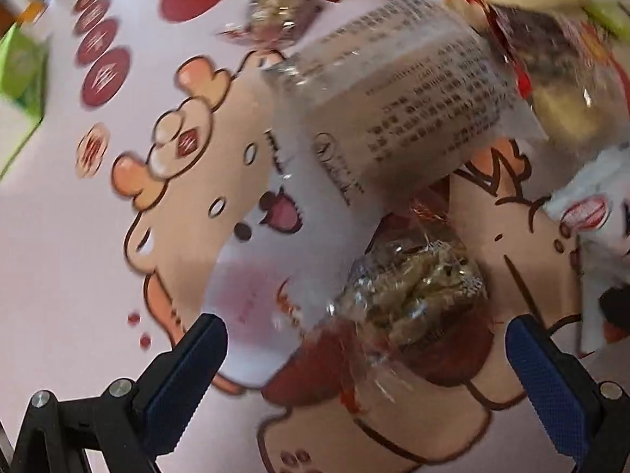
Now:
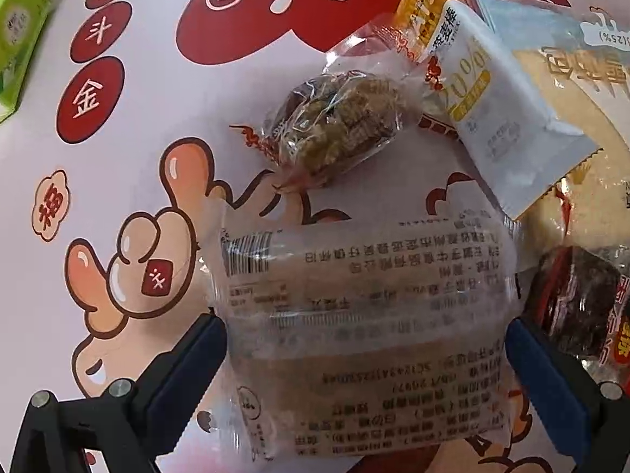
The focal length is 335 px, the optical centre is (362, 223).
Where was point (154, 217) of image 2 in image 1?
[178, 109]
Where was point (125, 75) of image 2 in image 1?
[130, 50]
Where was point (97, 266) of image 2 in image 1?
[137, 163]
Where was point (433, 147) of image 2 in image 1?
[360, 3]
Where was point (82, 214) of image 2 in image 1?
[120, 139]
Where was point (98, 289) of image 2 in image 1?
[141, 177]
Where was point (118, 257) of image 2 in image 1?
[154, 146]
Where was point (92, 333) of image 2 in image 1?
[139, 213]
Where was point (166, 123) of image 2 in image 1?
[172, 58]
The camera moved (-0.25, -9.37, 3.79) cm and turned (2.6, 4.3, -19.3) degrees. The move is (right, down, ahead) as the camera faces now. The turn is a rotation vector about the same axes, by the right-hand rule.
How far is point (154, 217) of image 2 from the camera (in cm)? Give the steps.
Same point in image 1: (178, 109)
Lens distortion: too large to triangulate
Estimated depth ≈ 13.0 cm
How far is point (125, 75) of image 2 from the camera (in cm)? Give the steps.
Same point in image 1: (130, 50)
Lens distortion: too large to triangulate
Estimated depth ≈ 14.6 cm
